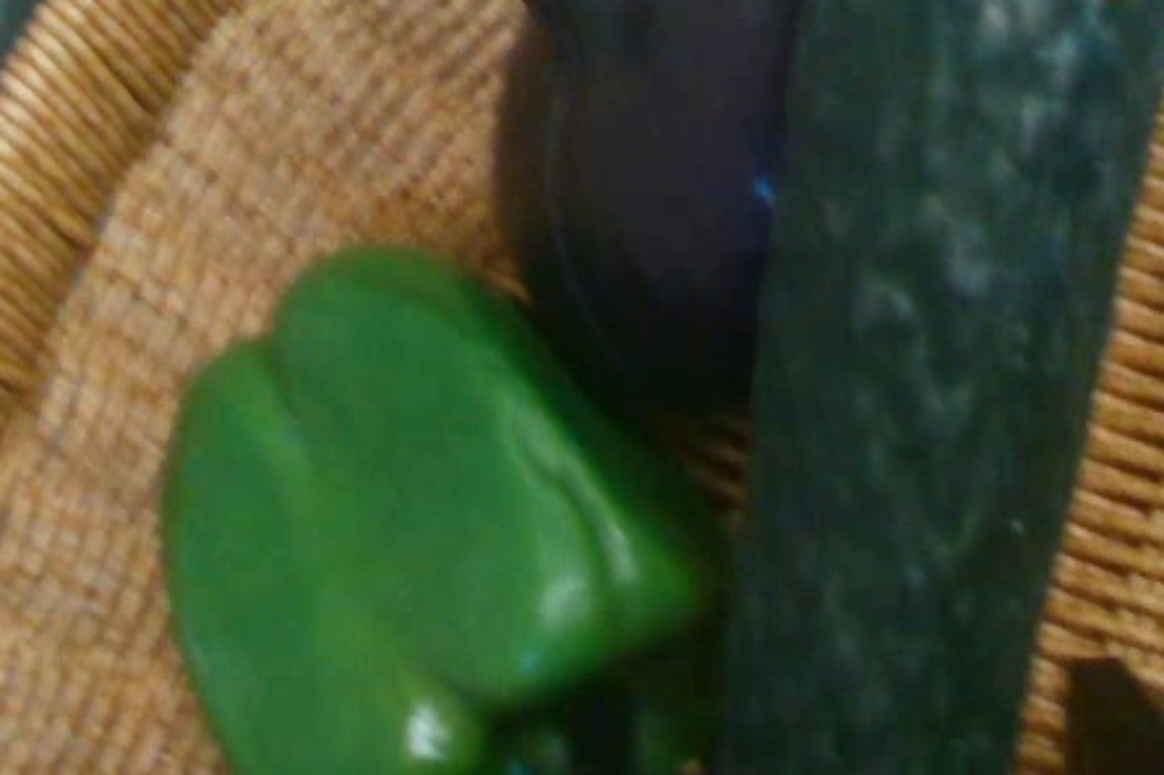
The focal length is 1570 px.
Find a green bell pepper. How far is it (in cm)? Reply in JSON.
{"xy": [421, 546], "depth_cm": 19.3}
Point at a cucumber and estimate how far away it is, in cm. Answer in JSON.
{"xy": [990, 6], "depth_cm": 15.0}
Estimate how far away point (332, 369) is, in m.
0.203
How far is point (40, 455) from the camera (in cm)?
24.2
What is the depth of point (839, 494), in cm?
16.2
